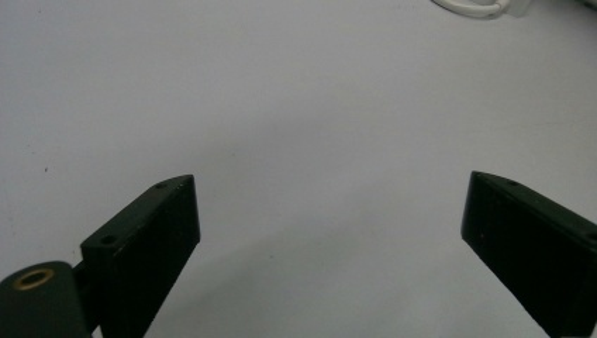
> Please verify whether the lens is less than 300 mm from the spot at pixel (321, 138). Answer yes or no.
yes
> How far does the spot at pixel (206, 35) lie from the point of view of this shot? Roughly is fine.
The spot at pixel (206, 35) sits about 224 mm away.
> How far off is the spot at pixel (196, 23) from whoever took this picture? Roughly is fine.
232 mm.
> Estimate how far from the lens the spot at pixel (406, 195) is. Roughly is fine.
Depth: 159 mm.
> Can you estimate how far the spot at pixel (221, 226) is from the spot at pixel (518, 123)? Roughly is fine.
About 201 mm, straight-line.
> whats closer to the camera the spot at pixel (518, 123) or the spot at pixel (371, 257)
The spot at pixel (371, 257), it seems.
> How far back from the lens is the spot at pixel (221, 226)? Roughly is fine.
The camera is 140 mm from the spot at pixel (221, 226).
